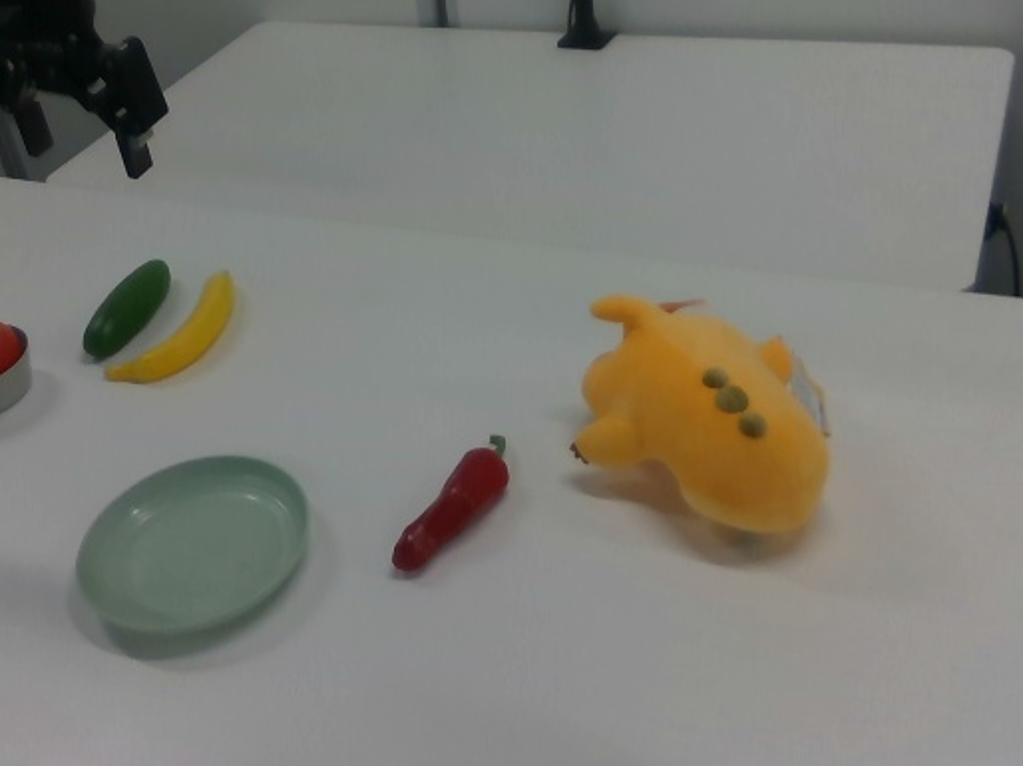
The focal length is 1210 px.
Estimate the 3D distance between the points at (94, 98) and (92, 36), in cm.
4.1
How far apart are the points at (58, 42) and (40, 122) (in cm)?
10.6
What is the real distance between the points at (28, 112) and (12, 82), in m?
0.041
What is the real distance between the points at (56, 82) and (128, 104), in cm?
5.4
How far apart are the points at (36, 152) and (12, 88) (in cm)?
6.3
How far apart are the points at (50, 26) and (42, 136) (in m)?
0.137
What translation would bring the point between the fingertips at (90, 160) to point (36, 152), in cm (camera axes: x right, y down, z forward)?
-4.3, -0.7, 1.0
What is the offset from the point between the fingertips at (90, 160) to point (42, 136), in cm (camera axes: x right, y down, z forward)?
-3.9, -1.9, 1.2
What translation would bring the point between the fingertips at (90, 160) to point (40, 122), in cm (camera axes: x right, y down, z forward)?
-3.9, -2.9, 0.7
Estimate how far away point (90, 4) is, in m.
0.805
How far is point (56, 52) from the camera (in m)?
0.814
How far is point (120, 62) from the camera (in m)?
0.794
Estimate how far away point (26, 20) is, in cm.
77.7
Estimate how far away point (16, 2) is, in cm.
76.9
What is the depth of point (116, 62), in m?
0.793
